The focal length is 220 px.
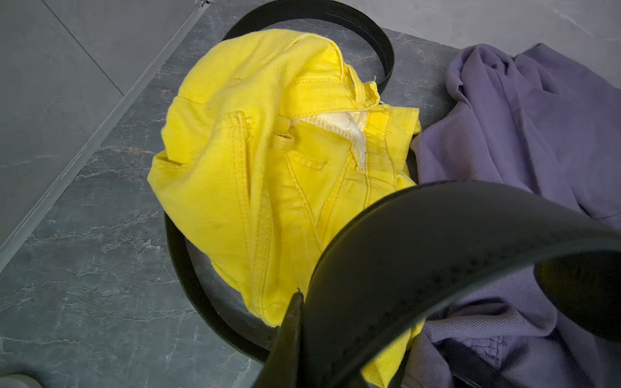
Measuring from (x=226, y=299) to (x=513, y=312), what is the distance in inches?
11.55

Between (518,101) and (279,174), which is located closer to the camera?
(279,174)

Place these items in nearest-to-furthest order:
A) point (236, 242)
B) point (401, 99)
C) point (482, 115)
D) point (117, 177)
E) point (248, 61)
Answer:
point (236, 242) < point (248, 61) < point (117, 177) < point (482, 115) < point (401, 99)

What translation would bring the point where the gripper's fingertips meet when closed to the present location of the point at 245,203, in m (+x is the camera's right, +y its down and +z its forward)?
(-0.051, -0.037, 0.077)

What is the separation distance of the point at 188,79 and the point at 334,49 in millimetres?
159

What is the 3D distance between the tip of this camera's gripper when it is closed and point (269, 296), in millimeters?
90

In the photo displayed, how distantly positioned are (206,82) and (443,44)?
0.454 meters

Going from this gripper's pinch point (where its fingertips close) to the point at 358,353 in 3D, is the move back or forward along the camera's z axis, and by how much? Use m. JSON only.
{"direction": "back", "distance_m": 0.045}

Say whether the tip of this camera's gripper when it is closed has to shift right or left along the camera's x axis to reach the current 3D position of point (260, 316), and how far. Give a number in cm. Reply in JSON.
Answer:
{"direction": "left", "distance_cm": 4.0}

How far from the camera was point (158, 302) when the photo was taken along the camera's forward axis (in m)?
0.225

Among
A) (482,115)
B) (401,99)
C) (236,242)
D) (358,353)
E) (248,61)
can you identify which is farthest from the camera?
(401,99)

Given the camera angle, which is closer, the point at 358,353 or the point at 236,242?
the point at 358,353

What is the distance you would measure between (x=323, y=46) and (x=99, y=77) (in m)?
0.359

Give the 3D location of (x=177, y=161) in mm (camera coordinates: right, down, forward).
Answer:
(-142, -24, 232)

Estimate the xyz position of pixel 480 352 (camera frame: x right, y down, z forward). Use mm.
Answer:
(176, 162, 225)

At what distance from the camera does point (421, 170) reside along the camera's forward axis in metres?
0.275

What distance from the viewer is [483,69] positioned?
1.085 ft

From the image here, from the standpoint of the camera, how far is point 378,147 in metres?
0.281

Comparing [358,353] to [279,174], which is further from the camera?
[279,174]

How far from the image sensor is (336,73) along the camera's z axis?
0.222 meters

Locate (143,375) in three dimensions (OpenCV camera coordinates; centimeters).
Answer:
(-15.5, 16.6, 20.1)

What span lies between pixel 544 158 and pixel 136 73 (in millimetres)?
651

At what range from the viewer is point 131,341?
0.691 ft

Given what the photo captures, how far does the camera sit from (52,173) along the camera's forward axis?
30.3 centimetres

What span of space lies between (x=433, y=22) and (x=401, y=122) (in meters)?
0.258

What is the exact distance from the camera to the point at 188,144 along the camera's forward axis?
0.226m

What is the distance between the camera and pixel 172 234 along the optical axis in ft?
0.784
